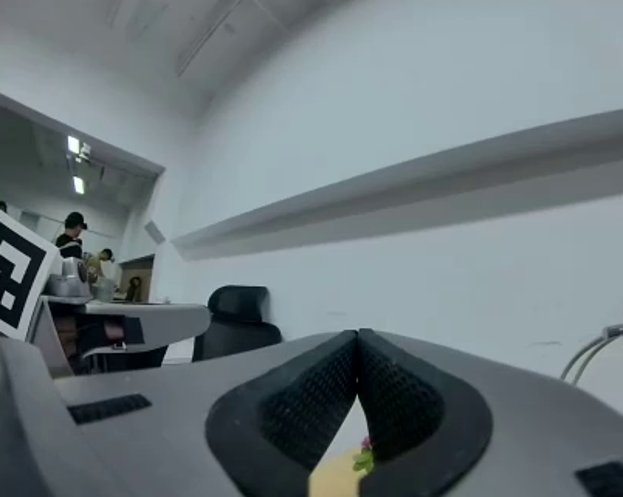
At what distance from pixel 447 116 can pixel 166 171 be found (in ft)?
7.743

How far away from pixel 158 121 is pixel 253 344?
2.301 metres

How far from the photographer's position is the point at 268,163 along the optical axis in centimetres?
107.4

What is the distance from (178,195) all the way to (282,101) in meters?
1.464

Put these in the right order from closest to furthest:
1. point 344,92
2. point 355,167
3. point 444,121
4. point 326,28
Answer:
point 444,121 < point 355,167 < point 344,92 < point 326,28

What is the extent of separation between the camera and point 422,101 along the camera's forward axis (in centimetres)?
57.4

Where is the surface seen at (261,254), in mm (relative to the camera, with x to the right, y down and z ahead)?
(-265, 34, 1246)

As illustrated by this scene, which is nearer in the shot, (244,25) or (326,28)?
(326,28)

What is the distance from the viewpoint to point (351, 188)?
2.563ft

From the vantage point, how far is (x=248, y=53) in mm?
1767

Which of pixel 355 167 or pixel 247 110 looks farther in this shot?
pixel 247 110

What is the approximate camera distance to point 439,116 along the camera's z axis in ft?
1.737

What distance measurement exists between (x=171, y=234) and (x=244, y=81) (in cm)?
149.5

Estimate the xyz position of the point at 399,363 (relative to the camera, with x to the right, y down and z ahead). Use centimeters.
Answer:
(3.2, 4.5, 8.3)

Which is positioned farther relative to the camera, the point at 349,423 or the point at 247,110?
the point at 247,110

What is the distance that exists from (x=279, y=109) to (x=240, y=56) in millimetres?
1355

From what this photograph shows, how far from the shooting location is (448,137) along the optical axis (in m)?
0.504

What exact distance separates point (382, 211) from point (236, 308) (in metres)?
0.816

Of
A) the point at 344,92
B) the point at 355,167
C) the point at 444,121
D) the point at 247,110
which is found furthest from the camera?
the point at 247,110

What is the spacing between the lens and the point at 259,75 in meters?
1.545

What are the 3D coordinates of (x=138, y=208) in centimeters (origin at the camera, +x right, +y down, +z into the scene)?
(-370.4, -74.1, 452.5)

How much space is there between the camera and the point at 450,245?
1.998 ft

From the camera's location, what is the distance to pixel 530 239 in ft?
1.484
